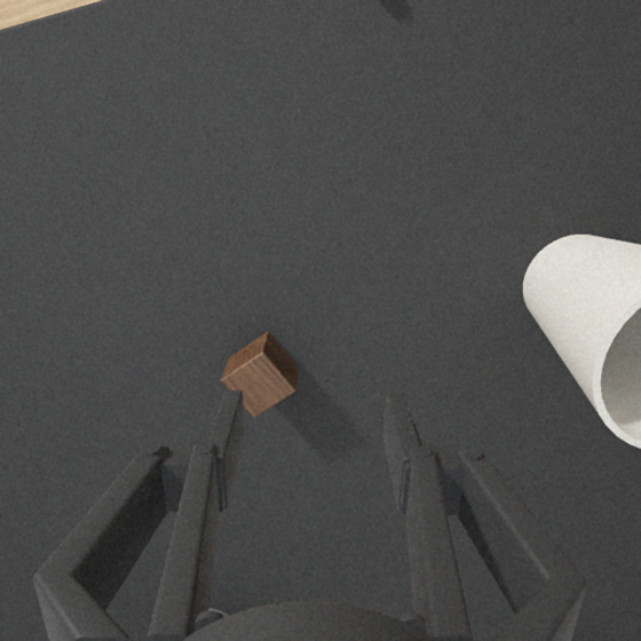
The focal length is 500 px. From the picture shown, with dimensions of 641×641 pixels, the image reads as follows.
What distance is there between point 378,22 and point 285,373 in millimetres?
186

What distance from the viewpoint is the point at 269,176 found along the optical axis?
269mm

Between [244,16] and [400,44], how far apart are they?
7.7 centimetres

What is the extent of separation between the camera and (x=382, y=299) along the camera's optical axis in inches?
11.59

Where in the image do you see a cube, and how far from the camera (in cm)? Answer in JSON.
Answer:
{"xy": [261, 374], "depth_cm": 27.9}

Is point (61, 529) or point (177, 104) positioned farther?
point (61, 529)

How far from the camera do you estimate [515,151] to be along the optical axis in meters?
0.263

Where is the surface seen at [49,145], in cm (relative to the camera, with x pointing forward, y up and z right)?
(26.4, 9.2, -14.3)

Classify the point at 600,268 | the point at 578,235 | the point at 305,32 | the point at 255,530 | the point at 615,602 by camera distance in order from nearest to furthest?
the point at 600,268, the point at 305,32, the point at 578,235, the point at 255,530, the point at 615,602

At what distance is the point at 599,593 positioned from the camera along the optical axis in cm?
38.1

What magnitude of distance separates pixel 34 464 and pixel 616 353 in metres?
0.368

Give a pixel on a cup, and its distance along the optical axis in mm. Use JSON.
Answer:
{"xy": [587, 317], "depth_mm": 204}

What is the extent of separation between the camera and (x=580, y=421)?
0.325m

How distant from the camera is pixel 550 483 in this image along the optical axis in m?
0.343

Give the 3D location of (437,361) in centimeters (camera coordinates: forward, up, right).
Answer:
(30.9, -2.5, 7.3)

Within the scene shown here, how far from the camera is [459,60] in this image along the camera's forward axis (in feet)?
0.812

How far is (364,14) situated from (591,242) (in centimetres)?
15.9

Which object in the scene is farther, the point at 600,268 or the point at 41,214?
the point at 41,214

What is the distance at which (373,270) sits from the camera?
28.8 cm
